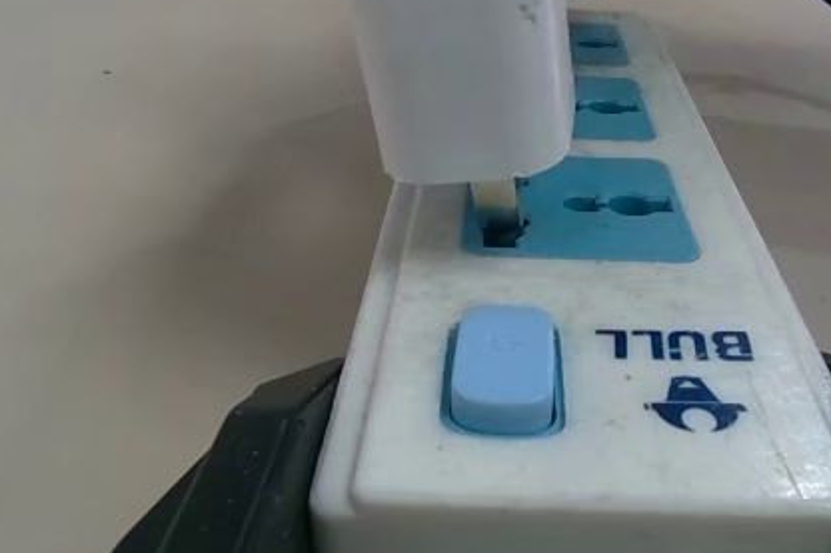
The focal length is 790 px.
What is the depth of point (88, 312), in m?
0.144
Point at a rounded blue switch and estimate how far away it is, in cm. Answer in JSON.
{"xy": [502, 374], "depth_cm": 8.2}
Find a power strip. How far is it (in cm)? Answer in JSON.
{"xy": [590, 458], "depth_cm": 7.8}
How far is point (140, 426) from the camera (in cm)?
12.2
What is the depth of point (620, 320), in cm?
9.6
